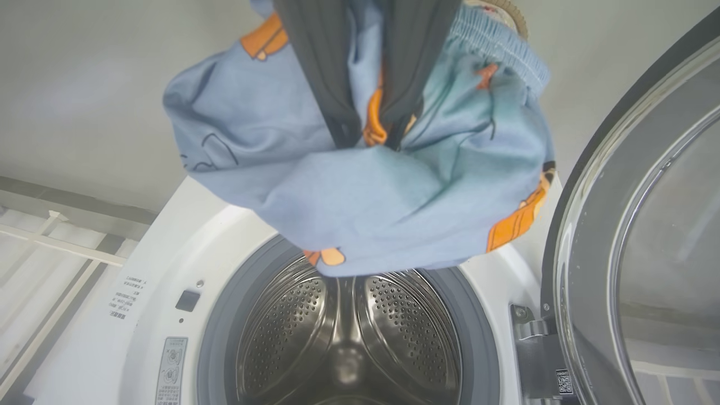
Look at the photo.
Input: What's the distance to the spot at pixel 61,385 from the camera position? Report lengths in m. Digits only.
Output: 0.246
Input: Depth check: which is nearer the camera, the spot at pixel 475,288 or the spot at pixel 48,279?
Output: spot at pixel 475,288
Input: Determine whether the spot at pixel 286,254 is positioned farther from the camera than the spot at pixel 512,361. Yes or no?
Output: yes
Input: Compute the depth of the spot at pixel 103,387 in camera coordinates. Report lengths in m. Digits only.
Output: 0.249
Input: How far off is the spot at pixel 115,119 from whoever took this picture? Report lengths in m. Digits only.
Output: 0.755
